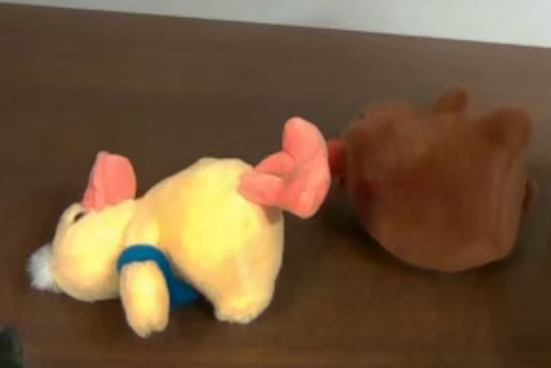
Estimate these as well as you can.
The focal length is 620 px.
estimated depth of the brown plush toy (cm) ... 32.7
the brown plush toy span across (cm) ... 9.6
